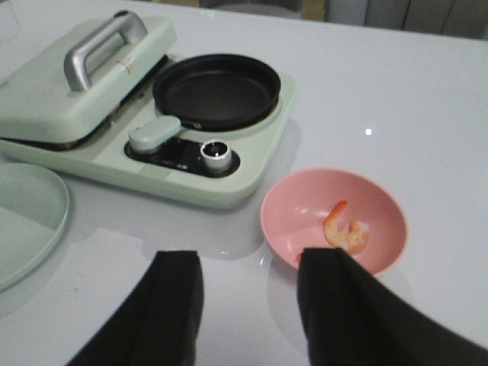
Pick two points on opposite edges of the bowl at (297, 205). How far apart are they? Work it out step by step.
Physical span ≈ 13.3 cm
Edges: (261, 213), (407, 227)
Span in pixels = √((407 − 261)² + (227 − 213)²) = 147 px
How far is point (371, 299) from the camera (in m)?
0.082
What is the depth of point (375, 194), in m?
0.382
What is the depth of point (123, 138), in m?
0.433
